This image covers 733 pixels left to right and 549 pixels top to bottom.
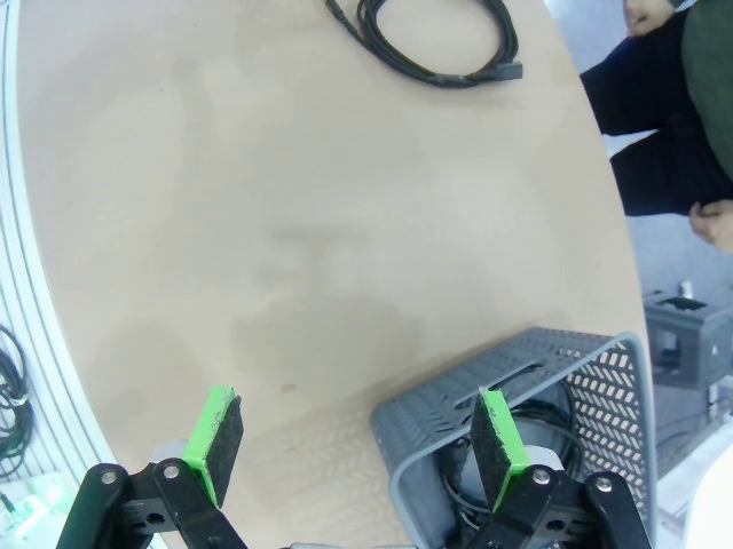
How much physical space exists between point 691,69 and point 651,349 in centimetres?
135.5

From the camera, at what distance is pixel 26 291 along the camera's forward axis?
0.427 metres

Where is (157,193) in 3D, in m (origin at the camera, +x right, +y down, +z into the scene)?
(-0.183, -0.079, 0.325)

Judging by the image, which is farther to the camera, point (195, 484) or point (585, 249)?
point (585, 249)

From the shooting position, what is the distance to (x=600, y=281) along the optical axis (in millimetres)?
407

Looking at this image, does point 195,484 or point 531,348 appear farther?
point 531,348

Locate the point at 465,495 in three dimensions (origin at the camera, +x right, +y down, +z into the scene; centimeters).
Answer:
(10.2, 22.0, 38.5)

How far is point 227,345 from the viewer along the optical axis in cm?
34.3

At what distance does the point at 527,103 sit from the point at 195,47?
334 millimetres

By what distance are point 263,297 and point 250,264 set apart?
3.1cm

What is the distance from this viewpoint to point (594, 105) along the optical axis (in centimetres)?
71.2

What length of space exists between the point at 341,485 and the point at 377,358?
0.431 ft

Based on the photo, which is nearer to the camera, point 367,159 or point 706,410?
point 367,159

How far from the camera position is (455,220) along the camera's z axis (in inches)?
14.70

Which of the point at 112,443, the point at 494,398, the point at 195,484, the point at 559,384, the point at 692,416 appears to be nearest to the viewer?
the point at 195,484

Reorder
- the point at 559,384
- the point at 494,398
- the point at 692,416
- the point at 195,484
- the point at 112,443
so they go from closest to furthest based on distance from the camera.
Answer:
1. the point at 195,484
2. the point at 494,398
3. the point at 112,443
4. the point at 559,384
5. the point at 692,416

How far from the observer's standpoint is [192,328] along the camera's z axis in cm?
33.7

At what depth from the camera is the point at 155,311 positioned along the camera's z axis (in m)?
0.330

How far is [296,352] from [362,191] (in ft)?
0.498

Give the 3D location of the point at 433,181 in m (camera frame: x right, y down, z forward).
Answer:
(0.060, -0.094, 0.368)

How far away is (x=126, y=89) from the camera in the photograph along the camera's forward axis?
12.32 inches

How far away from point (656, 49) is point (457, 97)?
1.470 feet

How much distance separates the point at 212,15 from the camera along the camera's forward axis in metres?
0.323
